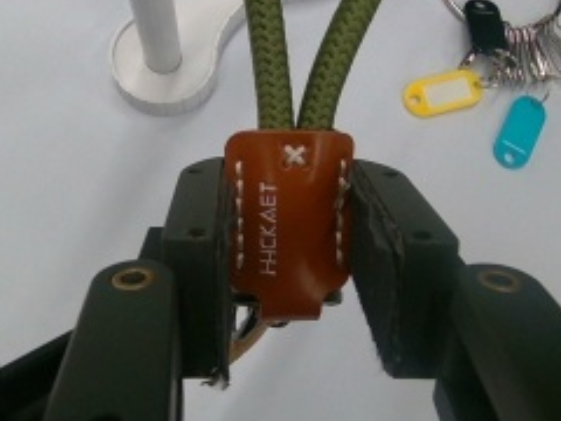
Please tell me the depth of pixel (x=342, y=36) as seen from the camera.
It's 10.3 centimetres away.

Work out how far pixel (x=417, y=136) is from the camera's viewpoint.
Around 29.5 centimetres.

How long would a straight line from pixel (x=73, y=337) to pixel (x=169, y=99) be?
It's about 22.1 centimetres.

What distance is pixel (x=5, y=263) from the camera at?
About 24.9 centimetres from the camera.

